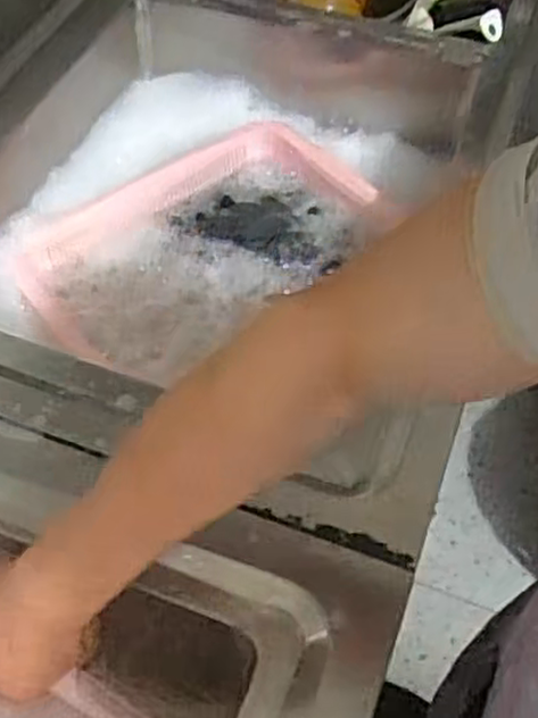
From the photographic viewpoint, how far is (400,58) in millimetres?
937

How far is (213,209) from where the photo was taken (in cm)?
93.6

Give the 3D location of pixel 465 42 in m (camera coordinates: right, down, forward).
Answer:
(0.213, -0.346, 0.907)

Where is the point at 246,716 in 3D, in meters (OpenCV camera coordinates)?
(-0.014, 0.214, 0.479)

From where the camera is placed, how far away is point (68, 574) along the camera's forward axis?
460mm

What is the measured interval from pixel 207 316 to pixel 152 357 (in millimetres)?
76

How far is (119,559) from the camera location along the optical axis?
45.5cm

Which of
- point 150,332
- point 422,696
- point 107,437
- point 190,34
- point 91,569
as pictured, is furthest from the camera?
point 422,696

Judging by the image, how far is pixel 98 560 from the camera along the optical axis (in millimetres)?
453

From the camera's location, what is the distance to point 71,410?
592 mm

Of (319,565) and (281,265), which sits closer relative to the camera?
(319,565)

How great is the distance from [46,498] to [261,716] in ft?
0.663

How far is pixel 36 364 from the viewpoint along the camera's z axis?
619mm

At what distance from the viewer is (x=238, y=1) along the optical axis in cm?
97.7

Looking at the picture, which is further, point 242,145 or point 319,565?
point 242,145

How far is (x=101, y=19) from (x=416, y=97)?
1.420 feet

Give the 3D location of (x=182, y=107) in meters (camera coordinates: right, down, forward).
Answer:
(-0.107, -0.308, 0.986)

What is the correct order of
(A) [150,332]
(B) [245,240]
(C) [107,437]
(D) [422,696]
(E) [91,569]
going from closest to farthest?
(E) [91,569] → (C) [107,437] → (A) [150,332] → (B) [245,240] → (D) [422,696]

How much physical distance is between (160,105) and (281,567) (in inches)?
25.64

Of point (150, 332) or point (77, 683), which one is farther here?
point (150, 332)

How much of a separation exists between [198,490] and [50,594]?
5.17 inches

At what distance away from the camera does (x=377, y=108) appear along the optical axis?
42.70 inches

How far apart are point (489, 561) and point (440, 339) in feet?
4.380
